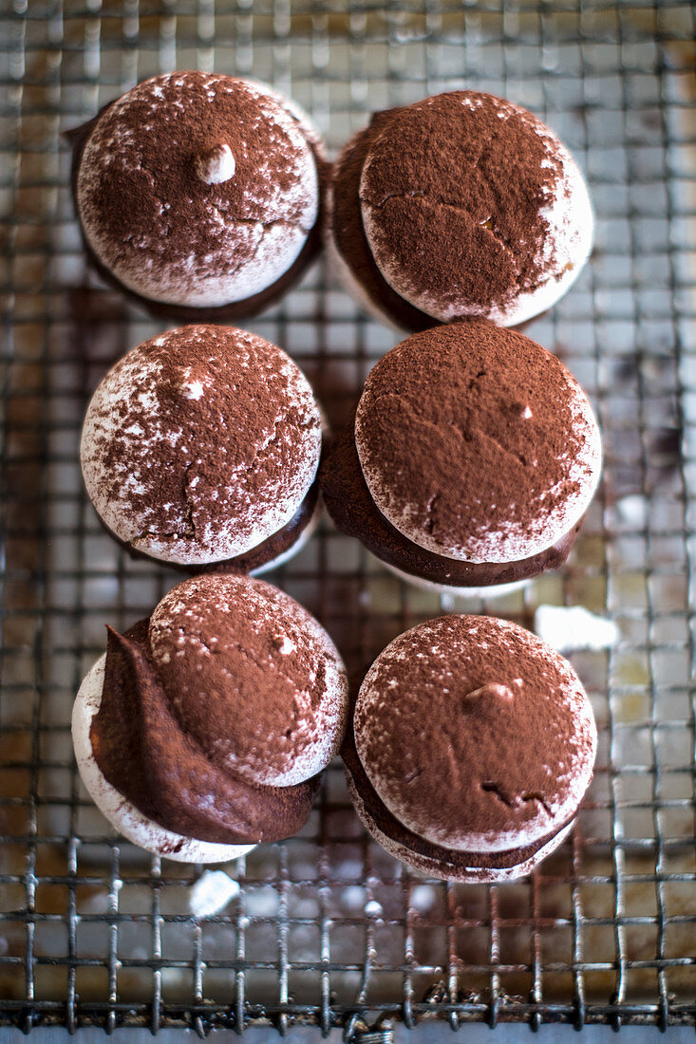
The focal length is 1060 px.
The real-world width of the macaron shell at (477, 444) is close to 4.3 cm.
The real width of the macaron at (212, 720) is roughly 4.9 cm.
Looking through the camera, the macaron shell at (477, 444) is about 17.6 cm away.
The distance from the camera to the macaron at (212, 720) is 17.5 cm.
